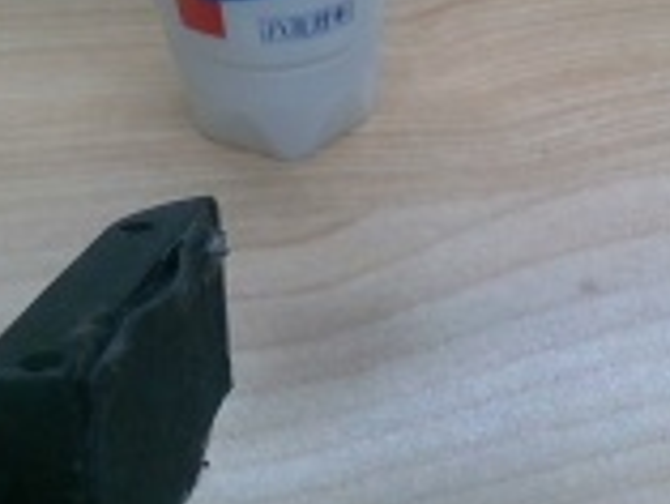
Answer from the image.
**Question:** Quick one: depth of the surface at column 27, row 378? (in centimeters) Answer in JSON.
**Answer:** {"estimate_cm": 6.9}

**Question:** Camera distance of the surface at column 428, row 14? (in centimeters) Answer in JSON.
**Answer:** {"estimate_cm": 18.9}

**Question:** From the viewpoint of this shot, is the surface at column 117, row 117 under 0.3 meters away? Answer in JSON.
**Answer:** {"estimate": true}

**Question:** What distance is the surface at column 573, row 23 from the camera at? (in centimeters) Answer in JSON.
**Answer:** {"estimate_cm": 18.8}

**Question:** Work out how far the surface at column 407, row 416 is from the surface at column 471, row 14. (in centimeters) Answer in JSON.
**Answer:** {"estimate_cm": 8.9}

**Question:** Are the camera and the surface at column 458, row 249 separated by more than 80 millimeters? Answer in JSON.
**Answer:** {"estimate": true}

